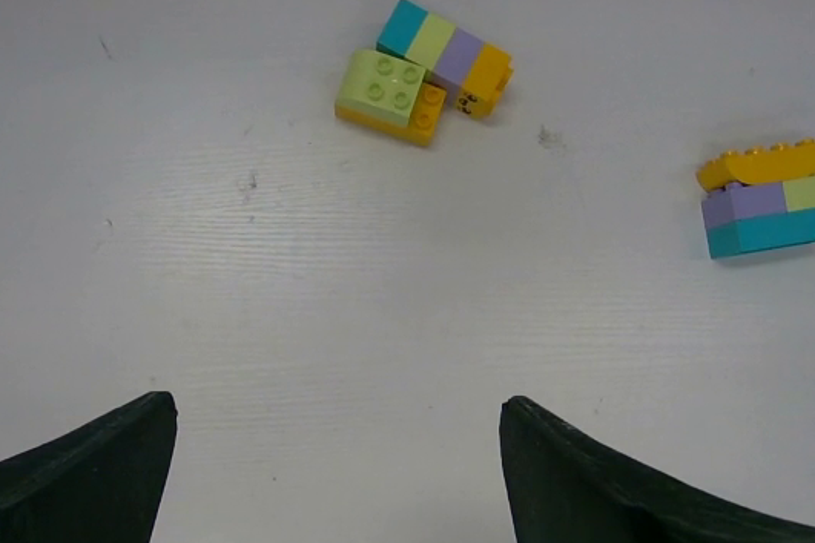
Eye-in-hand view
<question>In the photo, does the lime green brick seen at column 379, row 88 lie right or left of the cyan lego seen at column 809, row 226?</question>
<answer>Left</answer>
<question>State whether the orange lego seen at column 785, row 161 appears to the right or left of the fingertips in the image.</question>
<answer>Right</answer>
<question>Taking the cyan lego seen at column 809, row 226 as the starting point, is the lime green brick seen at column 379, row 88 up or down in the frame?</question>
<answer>Up</answer>
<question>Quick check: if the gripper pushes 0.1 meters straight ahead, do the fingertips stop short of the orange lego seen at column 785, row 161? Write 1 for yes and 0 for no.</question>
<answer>1</answer>
